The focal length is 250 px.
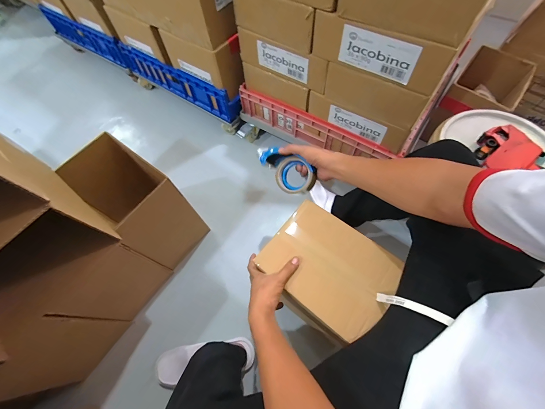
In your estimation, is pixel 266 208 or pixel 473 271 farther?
pixel 266 208

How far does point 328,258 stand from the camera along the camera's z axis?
0.54 metres

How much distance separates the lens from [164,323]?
858 millimetres

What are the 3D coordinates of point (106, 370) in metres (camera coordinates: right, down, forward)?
(-0.513, 0.512, 0.774)

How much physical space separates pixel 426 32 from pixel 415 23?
0.03 metres

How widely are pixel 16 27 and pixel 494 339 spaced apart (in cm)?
302.4

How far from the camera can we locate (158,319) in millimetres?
861

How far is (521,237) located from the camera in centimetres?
29.5

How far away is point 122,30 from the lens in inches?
43.57

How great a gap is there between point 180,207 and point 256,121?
524 mm

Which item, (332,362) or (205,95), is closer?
(332,362)

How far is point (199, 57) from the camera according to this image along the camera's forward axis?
2.995ft

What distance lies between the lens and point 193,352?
74.9 centimetres

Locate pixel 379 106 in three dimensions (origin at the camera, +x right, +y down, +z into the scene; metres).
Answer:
(0.303, -0.279, 0.711)

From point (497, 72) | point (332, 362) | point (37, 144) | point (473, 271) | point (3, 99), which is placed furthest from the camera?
point (3, 99)

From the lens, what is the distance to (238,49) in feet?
2.93

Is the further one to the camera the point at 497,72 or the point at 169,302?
the point at 497,72

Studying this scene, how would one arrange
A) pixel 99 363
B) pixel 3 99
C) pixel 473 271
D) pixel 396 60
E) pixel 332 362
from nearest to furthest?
pixel 332 362 → pixel 473 271 → pixel 396 60 → pixel 99 363 → pixel 3 99

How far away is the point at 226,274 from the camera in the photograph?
3.111 ft

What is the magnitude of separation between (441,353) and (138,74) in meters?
1.58

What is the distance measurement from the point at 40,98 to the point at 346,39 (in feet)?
5.90

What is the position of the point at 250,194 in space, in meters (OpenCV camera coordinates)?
(-0.090, -0.039, 1.024)

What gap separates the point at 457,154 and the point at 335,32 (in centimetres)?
41.6
